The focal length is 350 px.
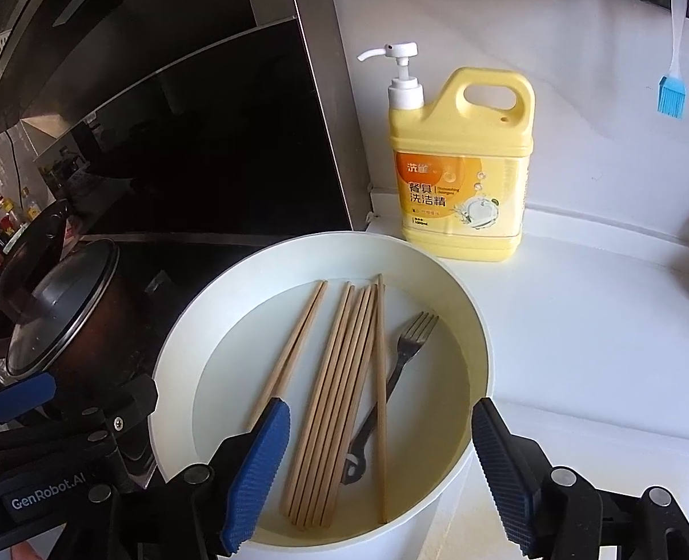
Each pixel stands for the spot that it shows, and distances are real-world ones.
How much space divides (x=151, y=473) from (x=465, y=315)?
13.84 inches

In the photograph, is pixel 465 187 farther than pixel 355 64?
No

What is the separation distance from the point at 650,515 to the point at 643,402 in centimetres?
28.3

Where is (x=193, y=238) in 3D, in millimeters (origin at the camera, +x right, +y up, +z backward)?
(-264, 78, -575)

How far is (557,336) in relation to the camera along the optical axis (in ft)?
0.977

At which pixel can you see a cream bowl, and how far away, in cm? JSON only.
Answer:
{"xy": [467, 304], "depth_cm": 26.5}

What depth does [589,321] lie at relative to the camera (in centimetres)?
30.0

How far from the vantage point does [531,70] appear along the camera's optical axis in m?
0.281

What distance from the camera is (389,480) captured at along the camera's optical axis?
0.747 feet

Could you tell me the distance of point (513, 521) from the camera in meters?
0.061

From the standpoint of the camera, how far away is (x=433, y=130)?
11.55 inches

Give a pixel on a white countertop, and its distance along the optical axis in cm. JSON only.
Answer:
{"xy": [608, 347], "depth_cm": 27.3}

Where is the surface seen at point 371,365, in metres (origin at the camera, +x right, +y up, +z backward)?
(0.023, -0.074, -0.300)

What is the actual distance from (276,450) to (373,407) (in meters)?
0.185

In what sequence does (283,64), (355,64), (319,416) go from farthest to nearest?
(355,64) > (283,64) > (319,416)

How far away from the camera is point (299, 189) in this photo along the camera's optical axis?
1.377 ft

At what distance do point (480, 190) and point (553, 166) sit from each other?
4.85 inches

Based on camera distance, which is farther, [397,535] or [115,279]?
[115,279]

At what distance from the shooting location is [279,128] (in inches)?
14.33
